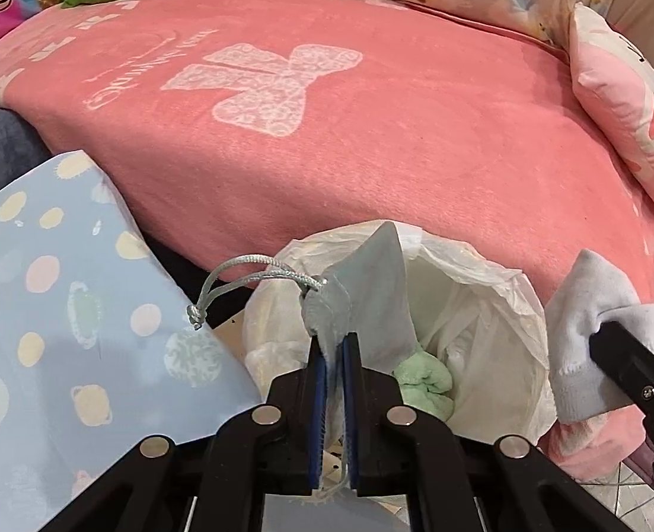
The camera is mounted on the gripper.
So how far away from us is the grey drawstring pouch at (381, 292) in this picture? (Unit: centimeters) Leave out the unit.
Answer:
13.5
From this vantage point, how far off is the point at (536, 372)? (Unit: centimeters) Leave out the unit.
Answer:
27.0
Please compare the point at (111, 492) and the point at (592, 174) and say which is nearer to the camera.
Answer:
point at (111, 492)
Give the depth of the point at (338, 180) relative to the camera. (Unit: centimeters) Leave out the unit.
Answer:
35.0
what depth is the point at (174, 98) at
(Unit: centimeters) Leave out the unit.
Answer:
39.9
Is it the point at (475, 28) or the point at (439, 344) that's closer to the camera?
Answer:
point at (439, 344)
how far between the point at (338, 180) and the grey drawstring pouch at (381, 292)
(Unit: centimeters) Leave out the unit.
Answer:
23.4
